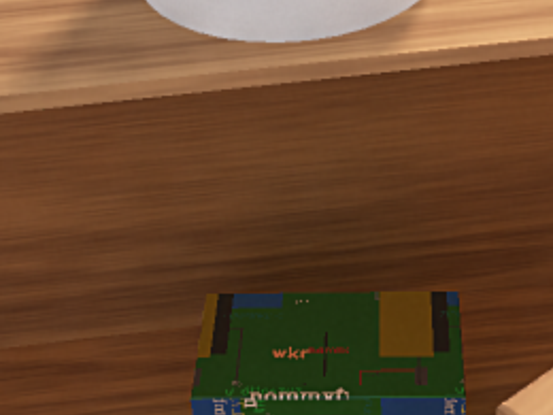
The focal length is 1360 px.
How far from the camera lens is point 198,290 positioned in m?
0.71

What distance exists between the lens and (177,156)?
0.65 meters

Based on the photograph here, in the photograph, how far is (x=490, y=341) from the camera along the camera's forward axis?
2.289 ft

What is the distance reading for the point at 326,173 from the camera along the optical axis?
2.191 ft

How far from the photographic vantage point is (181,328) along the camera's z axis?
0.72 meters

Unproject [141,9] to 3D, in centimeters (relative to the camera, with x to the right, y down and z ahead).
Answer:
(-3.7, -5.5, 37.7)

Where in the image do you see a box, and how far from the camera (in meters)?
(330, 399), 0.579 meters

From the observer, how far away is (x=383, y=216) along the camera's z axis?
68.8 centimetres

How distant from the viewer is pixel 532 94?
0.65m

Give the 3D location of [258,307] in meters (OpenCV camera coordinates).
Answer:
(-0.008, 0.046, 0.625)

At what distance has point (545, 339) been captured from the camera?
2.283 ft
